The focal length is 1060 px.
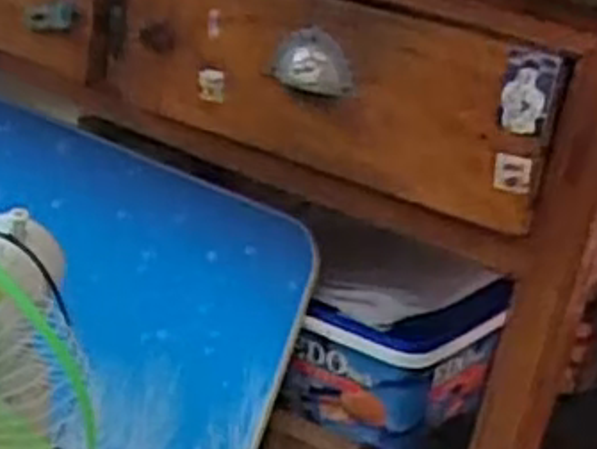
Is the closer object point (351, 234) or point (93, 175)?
point (351, 234)

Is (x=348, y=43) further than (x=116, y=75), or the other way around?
(x=116, y=75)

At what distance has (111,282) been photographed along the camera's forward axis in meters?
1.062

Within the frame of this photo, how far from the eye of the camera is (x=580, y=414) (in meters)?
1.080

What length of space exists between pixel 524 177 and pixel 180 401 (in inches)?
17.16

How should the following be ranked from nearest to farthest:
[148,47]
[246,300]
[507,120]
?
[507,120], [148,47], [246,300]

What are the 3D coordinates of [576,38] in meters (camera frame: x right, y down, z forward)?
(0.177, -0.119, 0.702)

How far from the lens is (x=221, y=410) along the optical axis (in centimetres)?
100.0

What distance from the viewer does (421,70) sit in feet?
2.488

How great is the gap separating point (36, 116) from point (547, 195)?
57.3cm

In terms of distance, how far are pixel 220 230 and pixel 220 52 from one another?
196 millimetres

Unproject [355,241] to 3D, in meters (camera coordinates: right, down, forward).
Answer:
(0.048, 0.014, 0.908)

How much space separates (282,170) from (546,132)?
22.5 centimetres

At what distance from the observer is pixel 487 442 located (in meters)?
0.821

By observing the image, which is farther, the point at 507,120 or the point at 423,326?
the point at 423,326

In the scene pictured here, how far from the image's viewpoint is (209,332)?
99.7 centimetres

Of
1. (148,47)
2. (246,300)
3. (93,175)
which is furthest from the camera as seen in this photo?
(93,175)

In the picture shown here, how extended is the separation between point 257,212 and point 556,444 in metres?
0.399

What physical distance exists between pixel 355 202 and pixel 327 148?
5.0 centimetres

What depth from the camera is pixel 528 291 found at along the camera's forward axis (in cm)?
75.7

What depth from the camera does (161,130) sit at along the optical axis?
91.1 centimetres

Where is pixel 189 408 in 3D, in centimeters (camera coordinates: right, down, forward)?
(-10.4, 17.7, 101.3)

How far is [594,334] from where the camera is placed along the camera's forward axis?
1.099m
